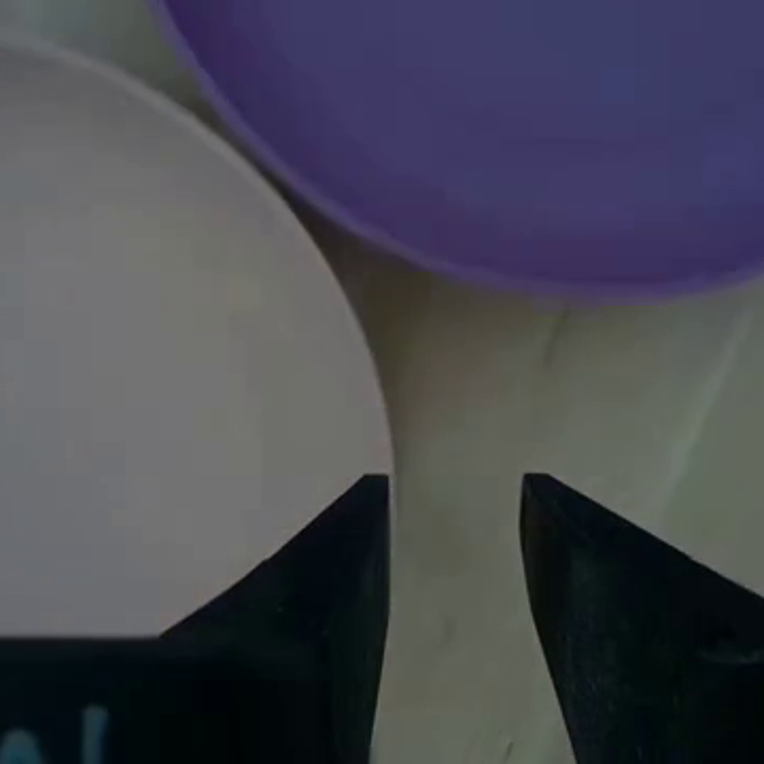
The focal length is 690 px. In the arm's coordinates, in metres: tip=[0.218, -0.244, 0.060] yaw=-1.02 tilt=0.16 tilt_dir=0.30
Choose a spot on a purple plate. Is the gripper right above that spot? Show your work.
Purple plate: pixel (631, 128)
Going straight down, the gripper lands at: (430, 406)
Gap right in the picture ~ 0.046 m
Gap up in the picture ~ 0.069 m
Picture right, in the arm's axes = (cos(yaw), sin(yaw)) = (cos(-1.02), sin(-1.02)) = (0.523, -0.852)
Picture up, in the arm's axes = (-sin(yaw), cos(yaw)) = (0.852, 0.523)
Move = gap right * picture right + gap up * picture up = 0.046 * (0.523, -0.852) + 0.069 * (0.852, 0.523) = (0.083, -0.003) m
Goal = tip + move = (0.218, -0.244) + (0.083, -0.003) = (0.301, -0.247) m
Length of the move = sqrt(0.083**2 + (-0.003)**2) = 0.083 m
Lined up (within 0.02 m)? 0.083 >= 0.02, so no
